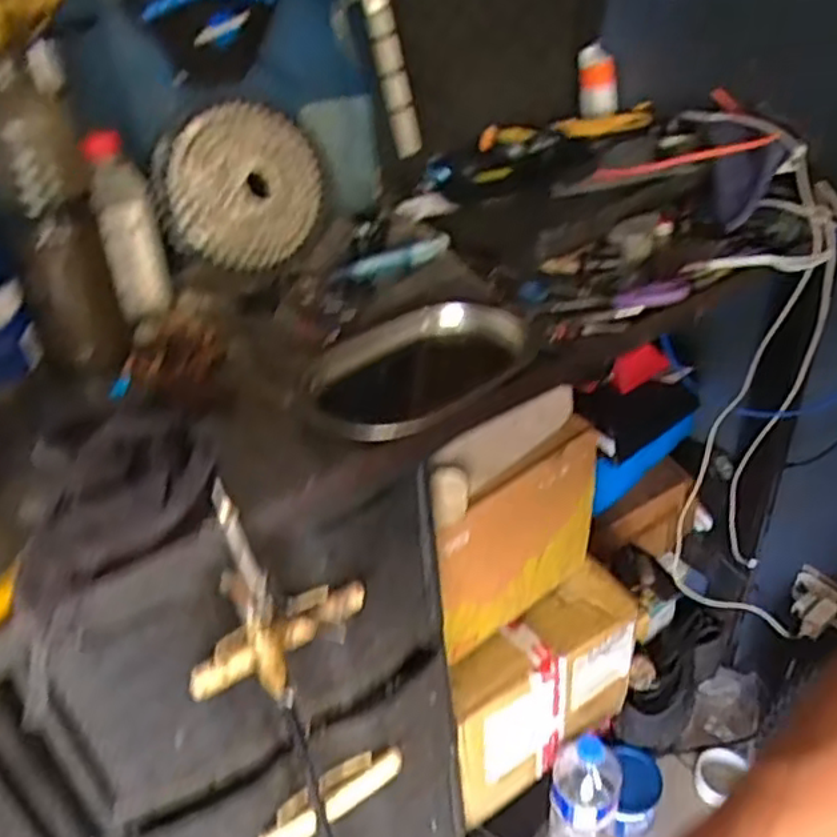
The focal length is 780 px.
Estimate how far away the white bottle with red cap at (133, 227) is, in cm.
76.0
